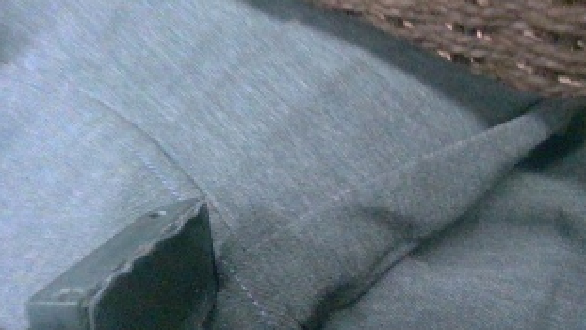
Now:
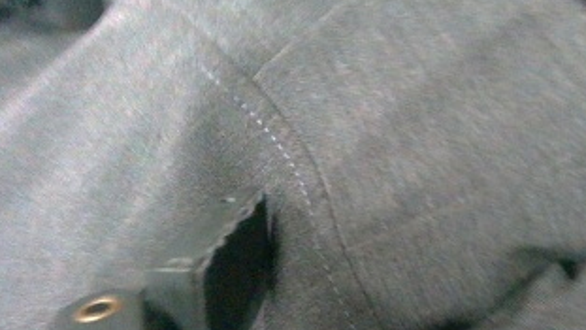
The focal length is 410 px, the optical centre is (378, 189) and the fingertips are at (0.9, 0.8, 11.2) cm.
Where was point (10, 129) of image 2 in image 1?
out of view
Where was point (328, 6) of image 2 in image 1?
[209, 76]
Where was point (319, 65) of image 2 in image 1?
[204, 117]
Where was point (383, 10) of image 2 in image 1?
[252, 72]
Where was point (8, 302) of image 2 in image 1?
out of view
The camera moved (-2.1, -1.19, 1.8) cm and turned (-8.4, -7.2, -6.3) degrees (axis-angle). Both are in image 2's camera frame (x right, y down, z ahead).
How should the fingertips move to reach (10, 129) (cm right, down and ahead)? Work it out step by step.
In image 1: out of view, so can't triangulate
Depth by eye ~ 16.1 cm
Right of the camera ~ -14.6 cm
Down from the camera ~ -2.4 cm
Offset = (right, down, depth) - fingertips = (-14.6, -2.4, 16.1) - (0.9, 0.8, 11.2) = (-15.5, -3.2, 4.9) cm
If I closed now, would that point be between the fingertips? no
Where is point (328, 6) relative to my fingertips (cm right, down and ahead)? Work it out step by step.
In image 1: (209, 76)
Lens distortion: small
Corrected for the turn = (209, 76) rotated by (8.4, 7.2, 6.3) degrees = (276, -1)
Parallax in x = 276 - 328 = -52 px
Pixels from centre = 276 - 378 = -102 px
Depth = (focal length * move right - pixels from centre * move ahead) / parallax = (410 * (-2.1) - (-102) * 1.8) / (-52) = (-861 - (-183.6)) / (-52) = -677.4 / (-52) = 13.0 cm
Right of the camera = (x - centre x) * depth / focal length = (328 - 378) * 13.0 / 410 = -1.6 cm
Down from the camera = (y - centre y) * depth / focal length = (6 - 189) * 13.0 / 410 = -5.8 cm
Offset = (right, down, depth) - fingertips = (-1.6, -5.8, 13.0) - (0.9, 0.8, 11.2) = (-2.5, -6.6, 1.8) cm
If I closed now, would that point be between the fingertips? no
